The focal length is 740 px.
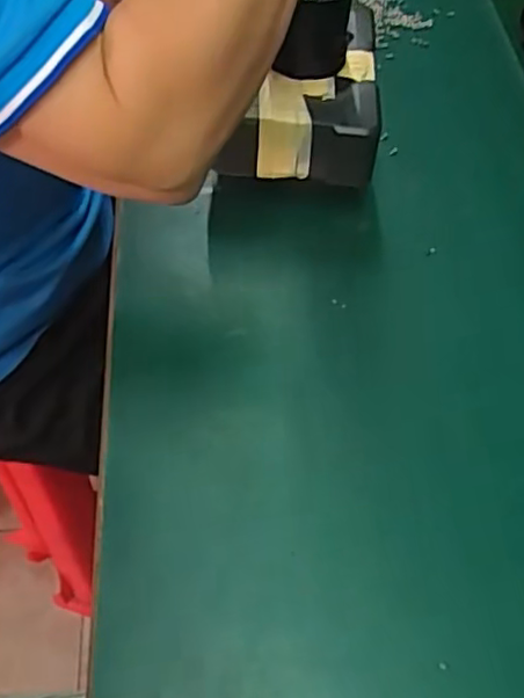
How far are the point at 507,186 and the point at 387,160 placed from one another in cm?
9.5

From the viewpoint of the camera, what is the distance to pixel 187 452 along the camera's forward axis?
41.7cm

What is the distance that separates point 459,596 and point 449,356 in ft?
0.514

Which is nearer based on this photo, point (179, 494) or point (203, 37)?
point (203, 37)

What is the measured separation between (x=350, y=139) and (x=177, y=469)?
0.244 meters

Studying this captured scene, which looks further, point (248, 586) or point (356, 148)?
point (356, 148)

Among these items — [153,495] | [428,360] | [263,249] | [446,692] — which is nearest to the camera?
[446,692]

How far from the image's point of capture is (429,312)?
49.5 centimetres

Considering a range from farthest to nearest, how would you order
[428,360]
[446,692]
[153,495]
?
[428,360] > [153,495] > [446,692]

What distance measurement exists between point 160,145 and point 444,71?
38.4 cm

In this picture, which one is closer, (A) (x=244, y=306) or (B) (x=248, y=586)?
(B) (x=248, y=586)

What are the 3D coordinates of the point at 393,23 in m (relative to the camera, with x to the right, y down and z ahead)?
(0.125, -0.309, 0.705)

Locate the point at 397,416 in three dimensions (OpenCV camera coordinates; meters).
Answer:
(0.082, 0.041, 0.448)

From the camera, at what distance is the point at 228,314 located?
49.0 centimetres

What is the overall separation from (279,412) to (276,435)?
1.7 centimetres

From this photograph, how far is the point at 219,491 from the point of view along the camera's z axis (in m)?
0.408

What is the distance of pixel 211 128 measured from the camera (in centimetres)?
39.4

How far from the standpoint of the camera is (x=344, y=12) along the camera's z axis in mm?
504

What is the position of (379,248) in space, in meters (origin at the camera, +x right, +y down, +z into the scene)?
(0.084, -0.071, 0.529)

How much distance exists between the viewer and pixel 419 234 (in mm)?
535

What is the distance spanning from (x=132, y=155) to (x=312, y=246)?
0.575ft

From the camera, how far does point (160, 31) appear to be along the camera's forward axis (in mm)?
362

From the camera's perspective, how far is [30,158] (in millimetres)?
402
